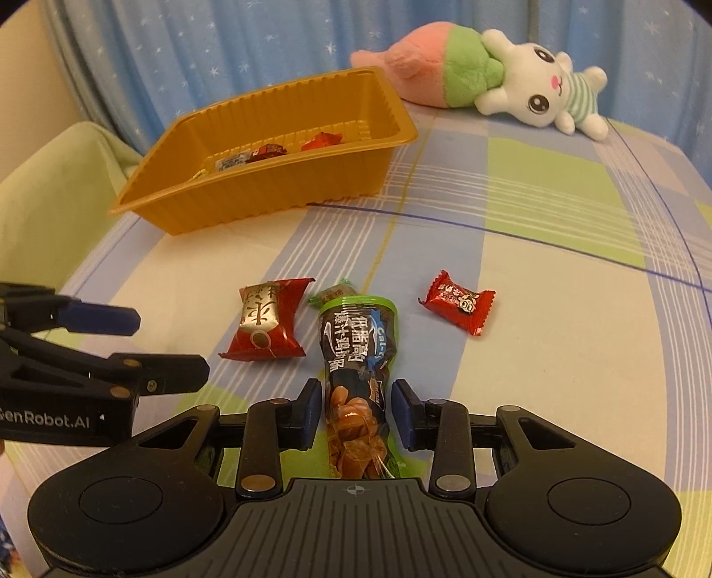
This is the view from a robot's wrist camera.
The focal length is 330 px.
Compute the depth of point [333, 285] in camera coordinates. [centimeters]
Close to 23 centimeters.
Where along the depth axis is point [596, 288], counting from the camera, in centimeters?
About 20 centimeters.
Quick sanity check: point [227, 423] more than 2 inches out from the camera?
Yes
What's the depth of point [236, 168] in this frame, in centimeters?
Close to 22 centimeters.
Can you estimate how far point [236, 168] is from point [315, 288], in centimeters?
Looks like 11 centimeters.
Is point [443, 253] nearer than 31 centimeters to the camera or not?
Yes
